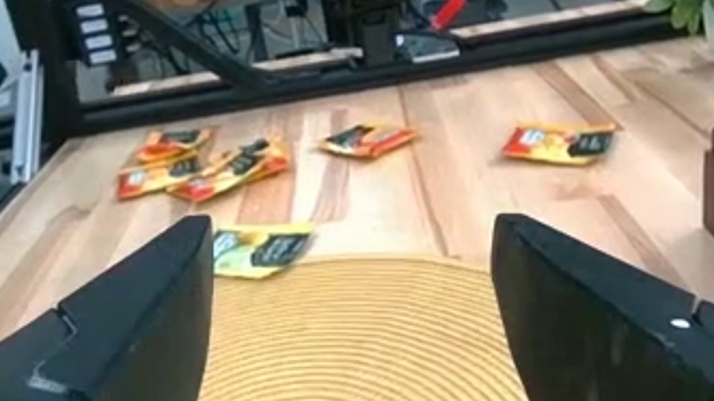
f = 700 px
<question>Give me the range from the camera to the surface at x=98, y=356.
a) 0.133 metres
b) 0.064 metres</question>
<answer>b) 0.064 metres</answer>
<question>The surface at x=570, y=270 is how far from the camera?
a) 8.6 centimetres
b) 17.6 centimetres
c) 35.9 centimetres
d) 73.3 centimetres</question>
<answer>a) 8.6 centimetres</answer>
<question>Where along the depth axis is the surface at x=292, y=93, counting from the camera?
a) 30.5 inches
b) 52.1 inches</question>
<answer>a) 30.5 inches</answer>
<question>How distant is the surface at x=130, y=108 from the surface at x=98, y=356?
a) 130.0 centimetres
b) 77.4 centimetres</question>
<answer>b) 77.4 centimetres</answer>
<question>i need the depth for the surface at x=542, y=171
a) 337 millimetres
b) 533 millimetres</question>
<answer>b) 533 millimetres</answer>
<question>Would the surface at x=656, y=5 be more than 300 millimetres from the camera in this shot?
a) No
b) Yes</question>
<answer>b) Yes</answer>
